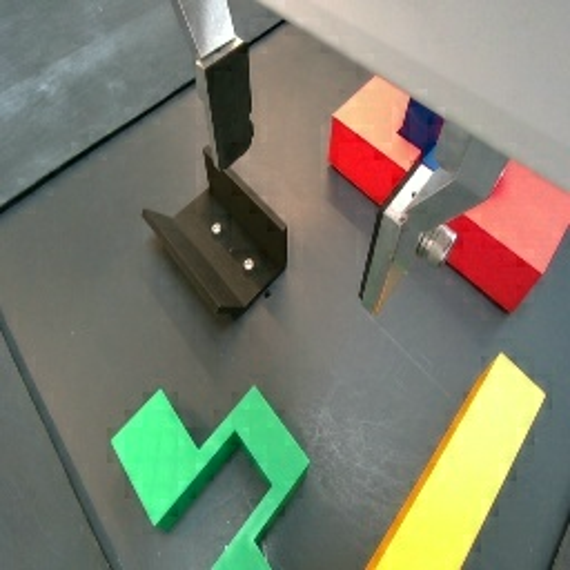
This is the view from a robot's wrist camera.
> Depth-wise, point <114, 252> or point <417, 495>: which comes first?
point <417, 495>
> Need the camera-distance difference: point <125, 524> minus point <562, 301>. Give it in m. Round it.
-0.08 m
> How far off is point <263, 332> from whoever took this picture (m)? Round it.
0.33 m
